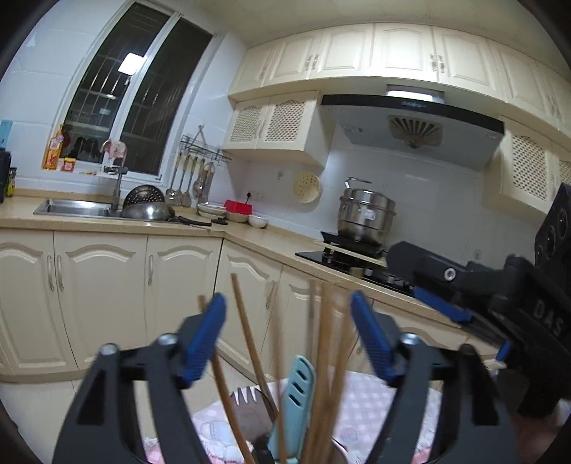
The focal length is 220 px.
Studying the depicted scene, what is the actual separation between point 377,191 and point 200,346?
137.2cm

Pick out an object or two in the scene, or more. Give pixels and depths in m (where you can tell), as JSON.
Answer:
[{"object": "light blue slotted handle", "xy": [298, 393], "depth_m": 0.130}, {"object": "fork", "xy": [252, 414]}, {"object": "sink", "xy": [71, 207]}, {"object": "steel pot", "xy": [368, 214], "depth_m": 0.944}]

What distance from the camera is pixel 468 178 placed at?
938 millimetres

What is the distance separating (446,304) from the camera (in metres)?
0.072

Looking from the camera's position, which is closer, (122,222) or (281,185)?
(122,222)

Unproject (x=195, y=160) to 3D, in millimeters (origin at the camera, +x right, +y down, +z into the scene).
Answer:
(-677, -575, 1431)

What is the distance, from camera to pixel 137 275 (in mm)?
771

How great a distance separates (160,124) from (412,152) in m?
1.683

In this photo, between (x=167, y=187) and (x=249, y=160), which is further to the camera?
(x=249, y=160)

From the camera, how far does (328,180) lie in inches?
56.86

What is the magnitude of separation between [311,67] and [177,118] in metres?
0.976

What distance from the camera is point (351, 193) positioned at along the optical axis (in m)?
0.990

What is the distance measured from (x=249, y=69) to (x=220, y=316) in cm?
184.8

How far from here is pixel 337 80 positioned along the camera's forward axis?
3.194 feet

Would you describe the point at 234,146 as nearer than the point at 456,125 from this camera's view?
No

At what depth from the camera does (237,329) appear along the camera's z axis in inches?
42.93

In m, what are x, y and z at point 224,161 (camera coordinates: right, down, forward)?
(-0.512, -0.625, 1.657)

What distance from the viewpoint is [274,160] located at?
1.606 meters
